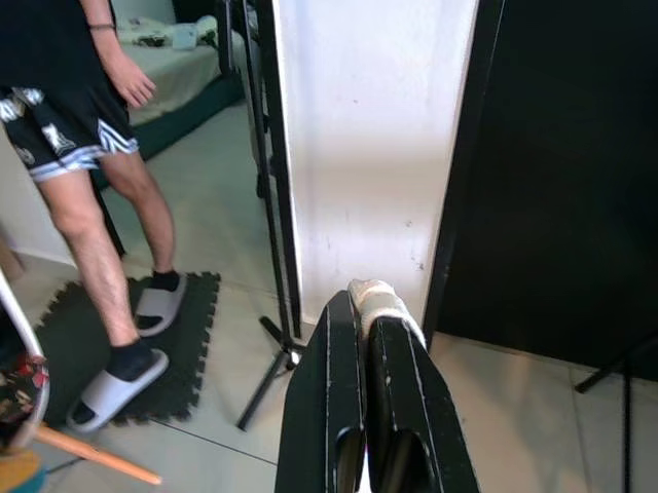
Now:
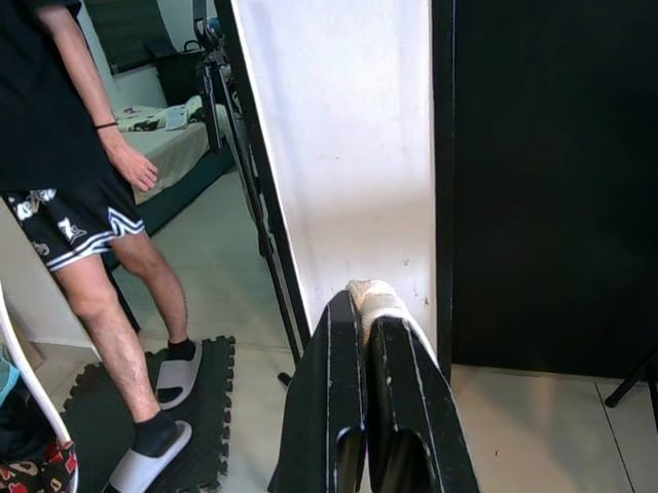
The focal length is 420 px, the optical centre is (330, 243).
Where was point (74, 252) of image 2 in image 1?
[60, 163]
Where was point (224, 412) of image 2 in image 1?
[202, 346]
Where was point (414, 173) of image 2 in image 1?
[435, 127]
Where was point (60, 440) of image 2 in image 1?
[29, 353]
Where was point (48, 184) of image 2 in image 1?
[38, 83]
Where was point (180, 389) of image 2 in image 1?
[160, 319]
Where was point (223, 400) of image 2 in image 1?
[202, 334]
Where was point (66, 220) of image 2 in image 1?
[52, 126]
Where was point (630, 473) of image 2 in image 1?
[588, 457]
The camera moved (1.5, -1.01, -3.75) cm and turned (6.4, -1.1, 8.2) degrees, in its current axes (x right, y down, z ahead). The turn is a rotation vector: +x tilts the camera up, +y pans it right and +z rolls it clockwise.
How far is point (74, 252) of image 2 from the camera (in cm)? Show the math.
In image 1: (60, 163)
Lens distortion: small
Without the rotation = (60, 163) rotated by (-6.4, 1.1, -8.2) degrees = (69, 249)
Disparity in x = 69 - 74 = -5 px, too small to triangulate
Estimated depth ≈ 95.7 cm
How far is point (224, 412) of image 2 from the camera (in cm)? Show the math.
In image 1: (202, 346)
Lens distortion: small
Without the rotation = (202, 346) rotated by (-6.4, 1.1, -8.2) degrees = (226, 414)
Disparity in x = 226 - 224 = 2 px, too small to triangulate
Estimated depth ≈ 115.6 cm
